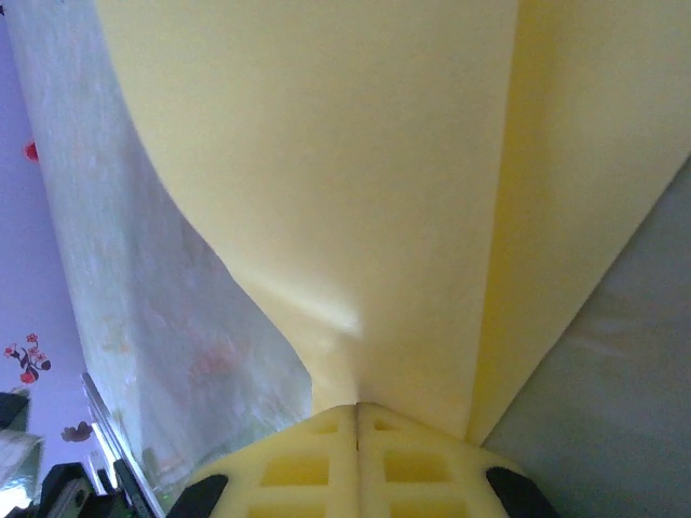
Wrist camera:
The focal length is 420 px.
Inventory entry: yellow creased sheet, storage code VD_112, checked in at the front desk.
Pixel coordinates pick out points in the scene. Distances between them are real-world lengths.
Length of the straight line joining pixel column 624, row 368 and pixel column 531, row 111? 3.5 cm.
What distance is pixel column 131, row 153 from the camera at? 19.7 cm.
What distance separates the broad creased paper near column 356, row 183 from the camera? 8.1 cm.
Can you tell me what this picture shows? A yellow two-part gripper is right up against a large, creased yellow sheet that looks like paper or card, with a pale mottled surface behind it.
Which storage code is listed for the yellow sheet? The storage code listed is VD_112.
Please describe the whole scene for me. A large pale yellow sheet with a lengthwise crease fills most of the view, narrowing towards a yellow gripper at the bottom. Behind it is a pale, mottled surface with faint coloured patches. On the left there is a purple area with red floral decorations, and some dark and shiny items sit in the lower left corner.
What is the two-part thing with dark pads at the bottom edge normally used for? It is a gripper, used for grasping and holding objects.
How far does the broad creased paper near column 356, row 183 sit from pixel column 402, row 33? 2.7 cm.
